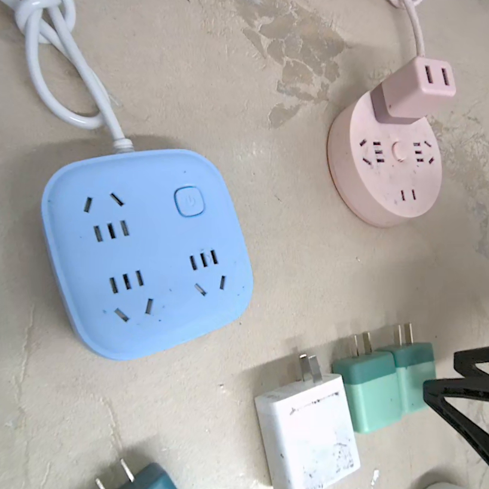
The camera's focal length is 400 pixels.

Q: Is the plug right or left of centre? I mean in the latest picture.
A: right
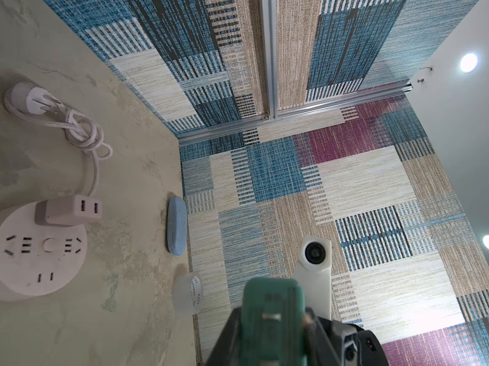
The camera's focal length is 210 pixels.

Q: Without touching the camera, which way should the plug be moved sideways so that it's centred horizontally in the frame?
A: right
